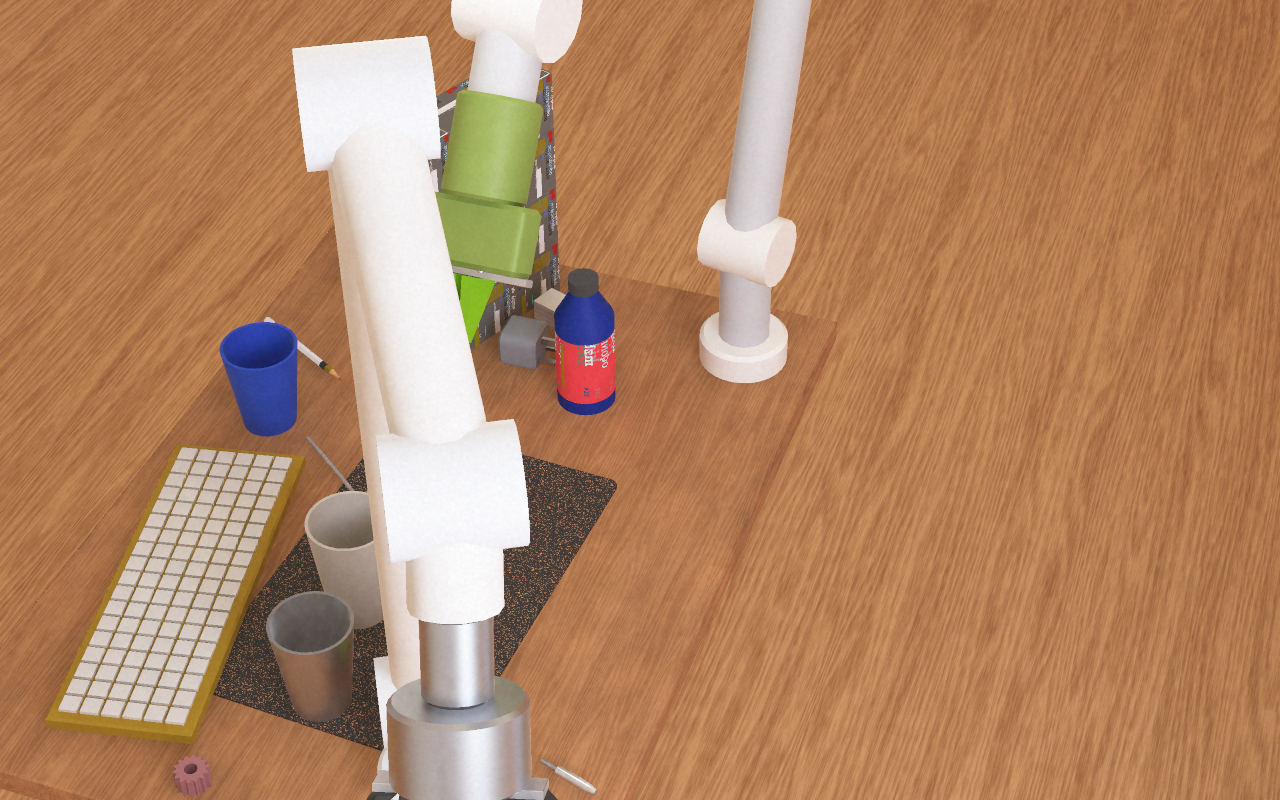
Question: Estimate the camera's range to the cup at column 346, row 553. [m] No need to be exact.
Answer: approx. 1.8 meters

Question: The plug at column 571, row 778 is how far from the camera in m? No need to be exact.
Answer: approx. 1.7 meters

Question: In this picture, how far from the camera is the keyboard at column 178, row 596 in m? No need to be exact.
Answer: approx. 1.9 meters

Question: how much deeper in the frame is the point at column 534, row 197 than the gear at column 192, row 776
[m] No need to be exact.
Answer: approx. 0.4 meters

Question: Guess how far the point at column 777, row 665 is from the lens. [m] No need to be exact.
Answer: approx. 2.8 meters

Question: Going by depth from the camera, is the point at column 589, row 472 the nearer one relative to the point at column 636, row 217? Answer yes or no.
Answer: yes

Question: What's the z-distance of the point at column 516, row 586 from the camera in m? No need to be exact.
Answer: approx. 1.9 meters

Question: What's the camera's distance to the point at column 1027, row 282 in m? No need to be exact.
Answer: approx. 3.5 meters

